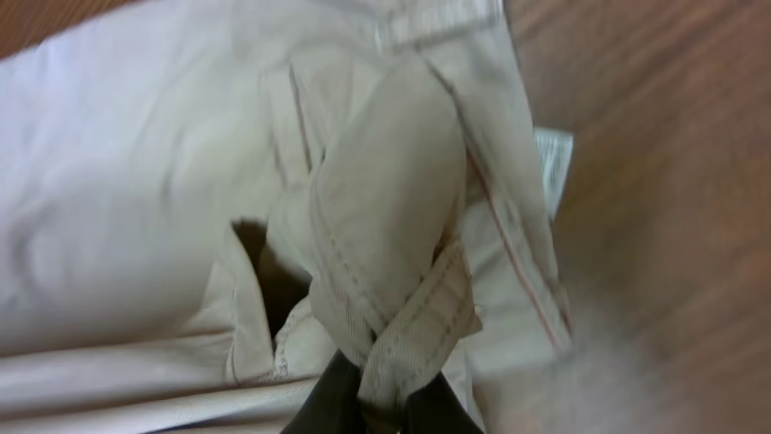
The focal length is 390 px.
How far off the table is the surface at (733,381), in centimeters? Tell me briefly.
The surface at (733,381) is 0 centimetres above the table.
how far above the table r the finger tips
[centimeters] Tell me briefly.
The tool tip's height over the table is 11 centimetres.
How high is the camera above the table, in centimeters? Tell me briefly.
The camera is 19 centimetres above the table.
